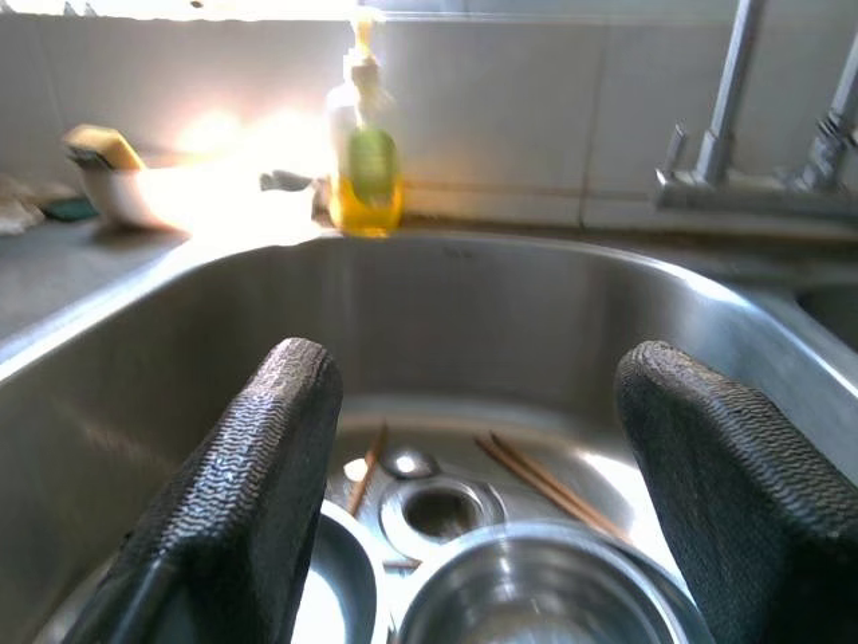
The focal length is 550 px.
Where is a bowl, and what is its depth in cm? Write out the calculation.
Pixel: (528, 580)
Edges: (410, 582), (652, 582)
Span in pixels = 652 - 410 = 242 px
Physical span: about 13.2 cm
Distance from the camera = focal length * physical span / span in pixels = 550 * 13.2 / 242 = 30.0 cm
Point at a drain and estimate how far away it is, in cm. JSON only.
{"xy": [433, 510], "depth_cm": 48.1}
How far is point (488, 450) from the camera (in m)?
0.547
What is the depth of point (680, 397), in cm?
8.1
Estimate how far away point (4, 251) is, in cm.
45.6
